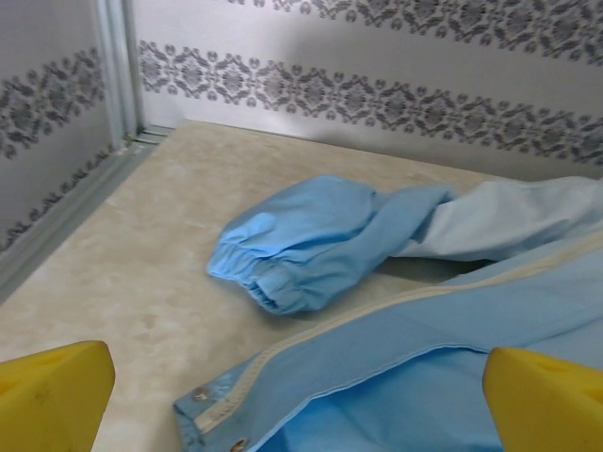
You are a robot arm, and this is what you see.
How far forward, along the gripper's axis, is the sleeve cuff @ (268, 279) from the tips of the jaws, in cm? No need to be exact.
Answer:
Approximately 17 cm.
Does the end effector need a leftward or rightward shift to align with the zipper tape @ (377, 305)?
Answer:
Right.
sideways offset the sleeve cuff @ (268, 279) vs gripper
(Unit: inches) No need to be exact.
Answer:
Left by 1 in.
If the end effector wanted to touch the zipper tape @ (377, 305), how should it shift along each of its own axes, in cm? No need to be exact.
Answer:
Right by 5 cm, down by 9 cm, forward by 13 cm.
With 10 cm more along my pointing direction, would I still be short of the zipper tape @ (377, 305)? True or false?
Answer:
True.
